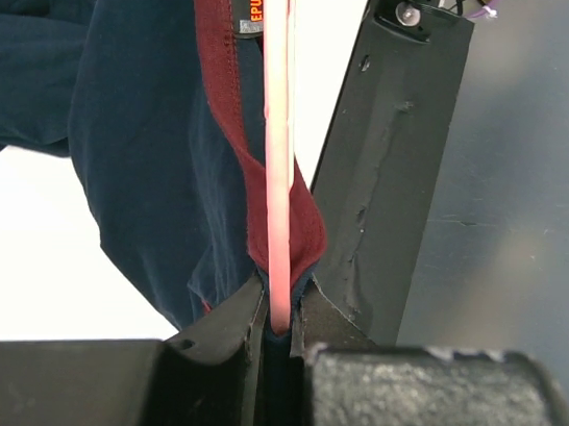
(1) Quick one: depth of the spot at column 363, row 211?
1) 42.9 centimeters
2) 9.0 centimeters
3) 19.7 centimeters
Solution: 1
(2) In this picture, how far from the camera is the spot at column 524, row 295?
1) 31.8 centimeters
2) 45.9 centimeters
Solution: 2
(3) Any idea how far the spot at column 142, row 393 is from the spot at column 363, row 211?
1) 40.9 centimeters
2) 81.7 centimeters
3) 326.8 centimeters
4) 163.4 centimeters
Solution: 1
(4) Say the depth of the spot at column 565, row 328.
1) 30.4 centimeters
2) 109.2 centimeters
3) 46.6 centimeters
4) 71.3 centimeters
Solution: 3
